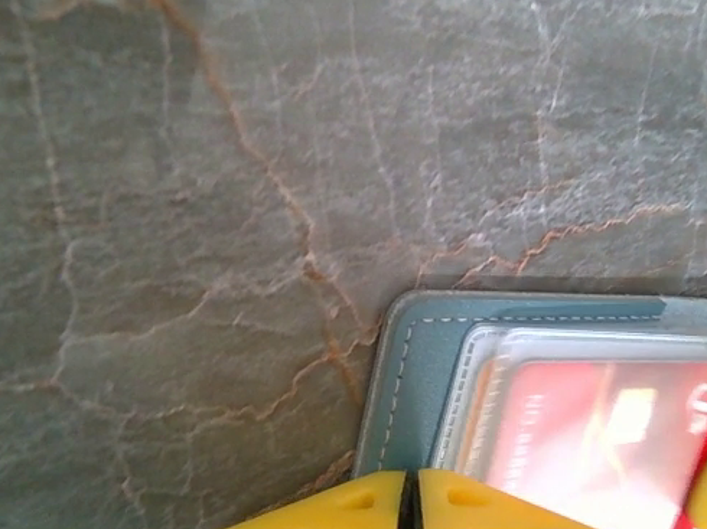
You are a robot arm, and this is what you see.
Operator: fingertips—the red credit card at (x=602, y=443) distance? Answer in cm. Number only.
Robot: 3.8
